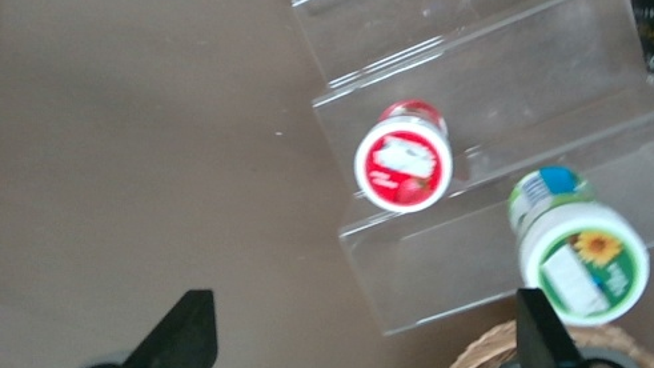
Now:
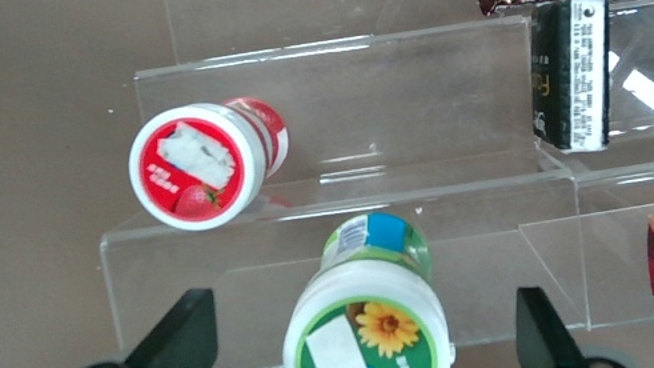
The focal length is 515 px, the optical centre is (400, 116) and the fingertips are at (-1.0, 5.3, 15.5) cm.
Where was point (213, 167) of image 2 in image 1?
[419, 163]
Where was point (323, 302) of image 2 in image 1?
[548, 239]
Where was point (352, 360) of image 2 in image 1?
[578, 273]
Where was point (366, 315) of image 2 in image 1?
[581, 242]
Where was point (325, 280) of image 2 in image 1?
[541, 225]
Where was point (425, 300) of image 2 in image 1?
[619, 222]
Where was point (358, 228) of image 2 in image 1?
[535, 183]
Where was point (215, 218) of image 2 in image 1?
[428, 199]
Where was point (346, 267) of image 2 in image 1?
[552, 212]
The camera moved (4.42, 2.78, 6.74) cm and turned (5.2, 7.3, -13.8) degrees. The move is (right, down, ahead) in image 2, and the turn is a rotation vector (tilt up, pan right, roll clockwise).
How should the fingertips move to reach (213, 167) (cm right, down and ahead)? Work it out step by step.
Match in image 1: (419, 163)
Lens distortion: small
With the camera's turn undone = (419, 163) rotated by (-5.2, -7.3, 13.8) degrees = (336, 206)
Disparity in x = 336 − 213 = 123 px
Pixels from centre = 336 − 400 = -64 px
Depth = (focal length × move right − pixels from centre × move ahead) / disparity = (515 × 4.42 − (-64) × 6.74) / 123 = (2276.3 − (-431.36)) / 123 = 2707.66 / 123 = 22.0 cm
Right of the camera = (x − centre x) × depth / focal length = (213 − 400) × 22.0 / 515 = -8.0 cm
Down from the camera = (y − centre y) × depth / focal length = (167 − 116) × 22.0 / 515 = 2.2 cm
Offset = (right, down, depth) − fingertips = (-8.0, 2.2, 22.0) − (-1.0, 5.3, 15.5) = (-7.0, -3.1, 6.5) cm
Between the fingers? no
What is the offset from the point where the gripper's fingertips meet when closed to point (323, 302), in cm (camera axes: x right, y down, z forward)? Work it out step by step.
Match in image 1: (548, 239)
Lens distortion: small
With the camera's turn undone = (548, 239) rotated by (-5.2, -7.3, 13.8) degrees = (444, 310)
Disparity in x = 444 − 323 = 121 px
Pixels from centre = 444 − 400 = 44 px
Depth = (focal length × move right − pixels from centre × move ahead) / disparity = (515 × 4.42 − 44 × 6.74) / 121 = (2276.3 − 296.56) / 121 = 1979.74 / 121 = 16.4 cm
Right of the camera = (x − centre x) × depth / focal length = (323 − 400) × 16.4 / 515 = -2.5 cm
Down from the camera = (y − centre y) × depth / focal length = (302 − 116) × 16.4 / 515 = 5.9 cm
Offset = (right, down, depth) − fingertips = (-2.5, 5.9, 16.4) − (-1.0, 5.3, 15.5) = (-1.5, 0.6, 0.9) cm
Between the fingers? maybe
